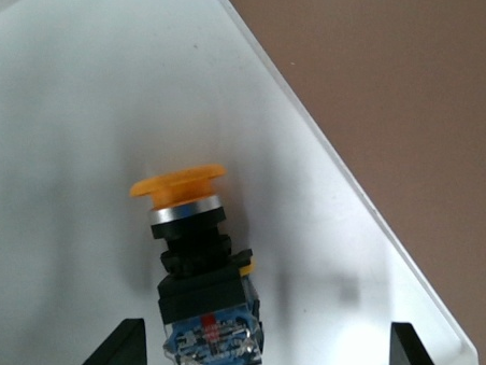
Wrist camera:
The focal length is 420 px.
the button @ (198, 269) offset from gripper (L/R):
1.1 in left.
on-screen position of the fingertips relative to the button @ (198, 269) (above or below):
Below.
